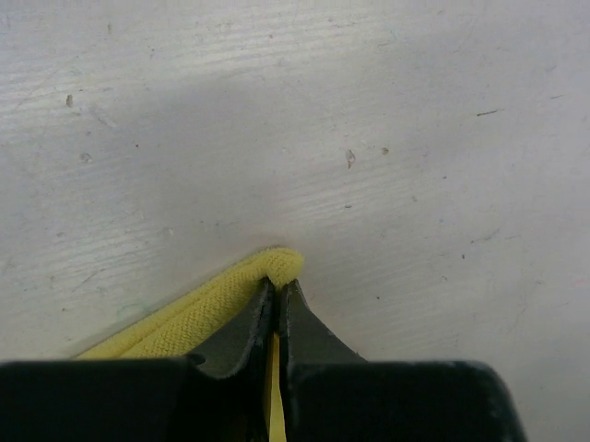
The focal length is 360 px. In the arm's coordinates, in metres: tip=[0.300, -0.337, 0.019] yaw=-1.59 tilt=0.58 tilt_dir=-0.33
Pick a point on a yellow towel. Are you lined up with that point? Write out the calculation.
Yellow towel: at (172, 331)
Where the gripper would land: (278, 276)
Gap right in the image ≈ -0.045 m
Gap up in the image ≈ -0.018 m
Image right, in the arm's axes = (cos(yaw), sin(yaw)) = (cos(-1.59), sin(-1.59)) = (-0.019, -1.000)
Image up, in the arm's axes = (-sin(yaw), cos(yaw)) = (1.000, -0.019)
Move = gap right × image right + gap up × image up = -0.045 × (-0.019, -1.000) + (-0.018) × (1.000, -0.019) = (-0.017, 0.045) m
Goal = tip + move = (0.300, -0.337) + (-0.017, 0.045) = (0.283, -0.292) m
Distance to move = √((-0.017)² + 0.045²) = 0.048 m
Lined up (within 0.02 m)? 0.048 ≥ 0.02, so no
